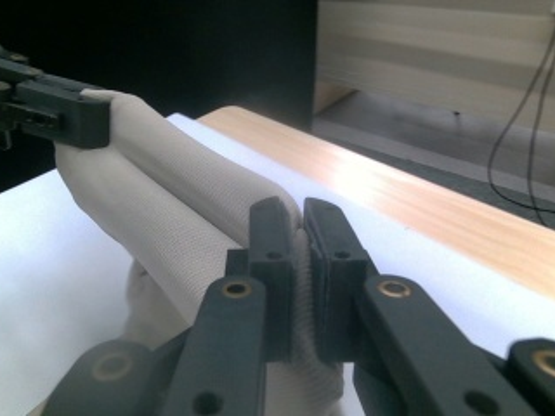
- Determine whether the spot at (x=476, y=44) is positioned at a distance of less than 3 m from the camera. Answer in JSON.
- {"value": true}
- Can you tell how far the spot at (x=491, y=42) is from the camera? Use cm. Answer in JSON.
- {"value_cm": 120.0}
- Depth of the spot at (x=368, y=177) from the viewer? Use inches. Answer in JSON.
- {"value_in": 17.5}
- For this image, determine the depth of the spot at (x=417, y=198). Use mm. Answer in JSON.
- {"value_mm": 408}
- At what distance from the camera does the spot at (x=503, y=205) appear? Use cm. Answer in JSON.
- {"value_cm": 133.6}
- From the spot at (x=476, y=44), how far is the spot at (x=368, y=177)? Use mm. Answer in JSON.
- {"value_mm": 1066}
